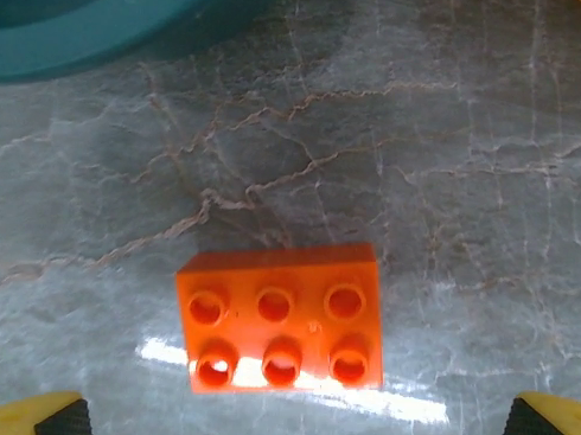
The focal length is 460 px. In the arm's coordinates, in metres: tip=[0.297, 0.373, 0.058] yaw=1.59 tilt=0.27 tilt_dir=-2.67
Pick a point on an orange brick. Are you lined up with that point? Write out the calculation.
Orange brick: pixel (281, 319)
Spot straight below the gripper: (306, 368)
Gap right in the image ≈ -0.006 m
Gap up in the image ≈ 0.013 m
Image right, in the arm's axes = (cos(yaw), sin(yaw)) = (cos(1.59), sin(1.59)) = (-0.019, 1.000)
Image up, in the arm's axes = (-sin(yaw), cos(yaw)) = (-1.000, -0.019)
Move = gap right × image right + gap up × image up = -0.006 × (-0.019, 1.000) + 0.013 × (-1.000, -0.019) = (-0.013, -0.006) m
Target = tip + move = (0.297, 0.373) + (-0.013, -0.006) = (0.284, 0.367) m
Length of the move = √((-0.013)² + (-0.006)²) = 0.014 m
Lined up (within 0.02 m)? 0.014 < 0.02, so yes
